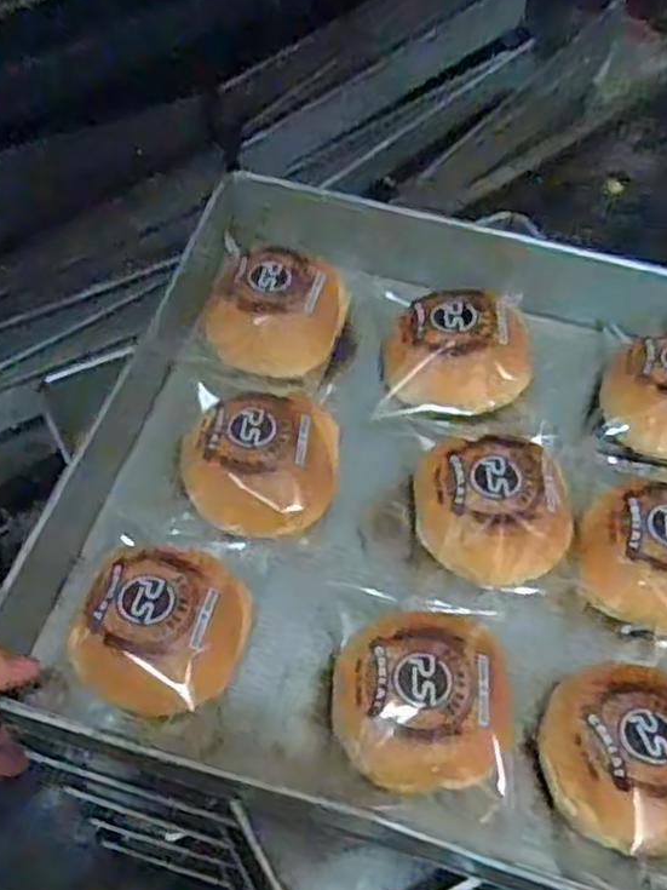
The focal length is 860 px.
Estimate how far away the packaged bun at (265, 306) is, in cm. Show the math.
Endpoints: (202, 313), (347, 313)
Actual span: about 9.9 cm
Span in the image = 347 - 202 = 145 px
Depth = focal length * actual span / span in the image = 860 * 9.9 / 145 = 58.7 cm
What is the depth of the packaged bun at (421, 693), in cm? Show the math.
Endpoints: (420, 611), (420, 796)
Actual span: about 10.0 cm
Span in the image = 796 - 611 = 185 px
Depth = focal length * actual span / span in the image = 860 * 10.0 / 185 = 46.5 cm
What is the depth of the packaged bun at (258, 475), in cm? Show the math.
Endpoints: (178, 466), (338, 466)
Actual span: about 9.8 cm
Span in the image = 338 - 178 = 160 px
Depth = focal length * actual span / span in the image = 860 * 9.8 / 160 = 52.7 cm
